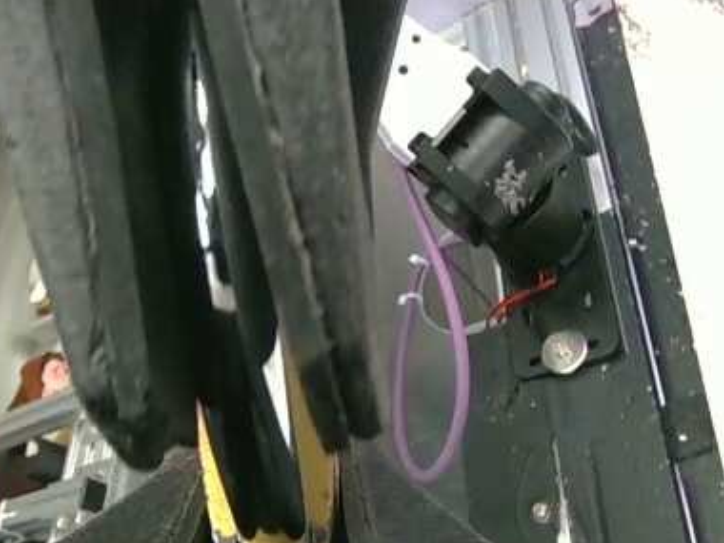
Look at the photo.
Prompt: The surface at (16, 332) closer than the surface at (498, 437)?
Response: No

Prompt: From the camera's point of view, which is nearer: the surface at (246, 532) or the surface at (623, 456)?
Response: The surface at (246, 532)

Prompt: What's the distance between the surface at (412, 134) and the surface at (717, 263)?
Response: 19.8 cm

Prompt: Can you tell me which is farther away, the surface at (8, 296) or the surface at (412, 134)?
Response: The surface at (8, 296)

